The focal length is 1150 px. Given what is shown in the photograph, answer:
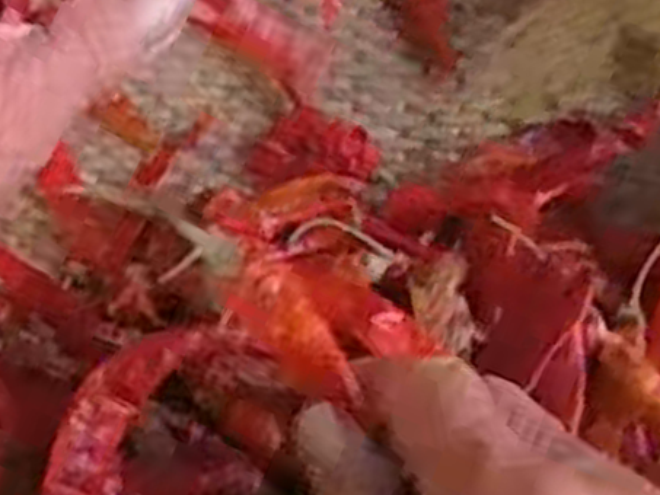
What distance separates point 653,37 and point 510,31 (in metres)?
0.06

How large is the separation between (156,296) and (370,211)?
0.08 m

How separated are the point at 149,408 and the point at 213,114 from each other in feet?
0.47

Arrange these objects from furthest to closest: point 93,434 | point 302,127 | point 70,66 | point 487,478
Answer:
1. point 302,127
2. point 93,434
3. point 70,66
4. point 487,478

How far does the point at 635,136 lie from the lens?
37.1 cm

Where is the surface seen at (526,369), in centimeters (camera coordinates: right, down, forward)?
(5.2, 3.2, 31.4)

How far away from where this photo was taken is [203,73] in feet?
1.48

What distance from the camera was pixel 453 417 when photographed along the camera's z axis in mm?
221

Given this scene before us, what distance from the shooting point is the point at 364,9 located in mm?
482

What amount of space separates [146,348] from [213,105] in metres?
0.15

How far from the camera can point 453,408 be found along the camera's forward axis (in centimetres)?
22.3

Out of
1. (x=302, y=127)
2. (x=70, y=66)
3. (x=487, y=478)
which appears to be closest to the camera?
(x=487, y=478)

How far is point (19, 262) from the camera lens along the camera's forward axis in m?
0.40

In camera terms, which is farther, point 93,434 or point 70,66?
point 93,434

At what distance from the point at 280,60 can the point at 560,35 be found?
11.0 centimetres

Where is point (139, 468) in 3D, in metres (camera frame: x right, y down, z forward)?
(-0.054, 0.062, 0.328)

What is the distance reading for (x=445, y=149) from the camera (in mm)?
441

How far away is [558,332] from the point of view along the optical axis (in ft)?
1.04

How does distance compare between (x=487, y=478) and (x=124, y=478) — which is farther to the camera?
(x=124, y=478)

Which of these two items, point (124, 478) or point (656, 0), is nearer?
point (124, 478)

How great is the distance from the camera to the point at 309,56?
0.46 meters

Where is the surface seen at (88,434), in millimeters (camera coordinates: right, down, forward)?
(-65, 50, 311)

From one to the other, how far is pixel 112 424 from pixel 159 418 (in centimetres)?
2.2
